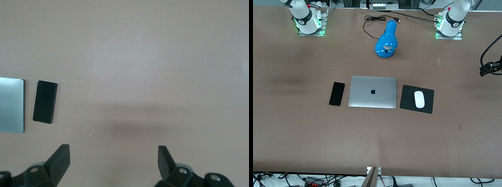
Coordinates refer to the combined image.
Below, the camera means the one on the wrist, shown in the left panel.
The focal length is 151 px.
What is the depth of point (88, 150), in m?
0.59
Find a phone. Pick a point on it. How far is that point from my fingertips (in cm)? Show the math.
Where the fingertips would meet: at (115, 148), depth ≈ 16.4 cm
Phone: at (45, 101), depth ≈ 56.7 cm
Forward = object depth - fingertip depth = 56.7 - 16.4 = 40.3 cm
Right of the fingertips ≈ -29.3 cm
Down from the fingertips ≈ -3.0 cm
Straight-line distance = √(forward² + right² + down²) = √(40.3² + (-29.3)² + (-3.0)²) = 49.9 cm
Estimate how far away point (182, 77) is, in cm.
55.2
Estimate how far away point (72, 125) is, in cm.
58.1
